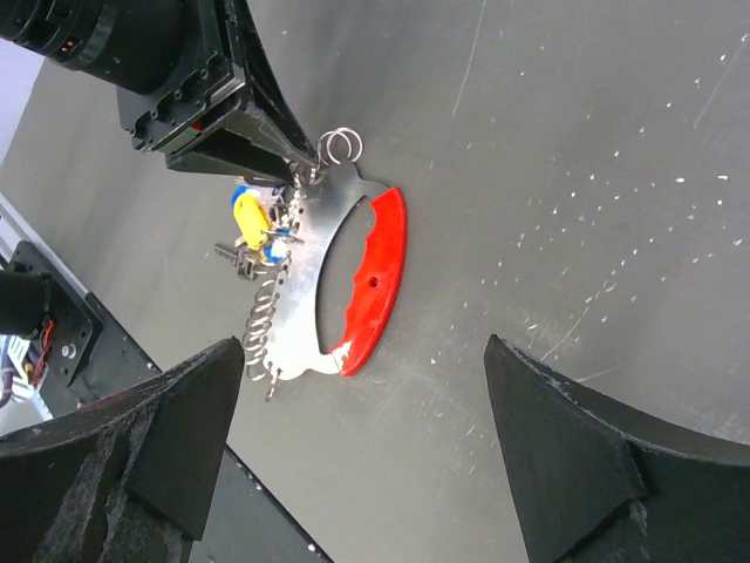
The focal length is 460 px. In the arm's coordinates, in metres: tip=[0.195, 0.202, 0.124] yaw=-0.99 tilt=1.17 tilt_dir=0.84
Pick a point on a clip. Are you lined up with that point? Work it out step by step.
Clip: pixel (377, 276)
Going straight down, the gripper lands at: (472, 364)
Offset right in the image ~ -0.054 m
Offset up in the image ~ 0.053 m
Image right, in the arm's axes = (cos(yaw), sin(yaw)) = (cos(-0.99), sin(-0.99)) = (0.549, -0.836)
Image up, in the arm's axes = (-sin(yaw), cos(yaw)) = (0.836, 0.549)
Move = offset right * image right + offset up * image up = -0.054 * (0.549, -0.836) + 0.053 * (0.836, 0.549) = (0.015, 0.074) m
Target = tip + move = (0.195, 0.202) + (0.015, 0.074) = (0.210, 0.276) m
Length of the move = sqrt(0.015**2 + 0.074**2) = 0.076 m
Lined up (within 0.02 m)? 0.076 >= 0.02, so no
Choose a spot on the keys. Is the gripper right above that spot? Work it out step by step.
Keys: pixel (249, 229)
Going straight down, the gripper lands at: (472, 364)
Offset right in the image ~ -0.155 m
Offset up in the image ~ 0.098 m
Image right, in the arm's axes = (cos(yaw), sin(yaw)) = (cos(-0.99), sin(-0.99)) = (0.549, -0.836)
Image up, in the arm's axes = (-sin(yaw), cos(yaw)) = (0.836, 0.549)
Move = offset right * image right + offset up * image up = -0.155 * (0.549, -0.836) + 0.098 * (0.836, 0.549) = (-0.003, 0.183) m
Target = tip + move = (0.195, 0.202) + (-0.003, 0.183) = (0.192, 0.385) m
Length of the move = sqrt((-0.003)**2 + 0.183**2) = 0.183 m
Lined up (within 0.02 m)? 0.183 >= 0.02, so no
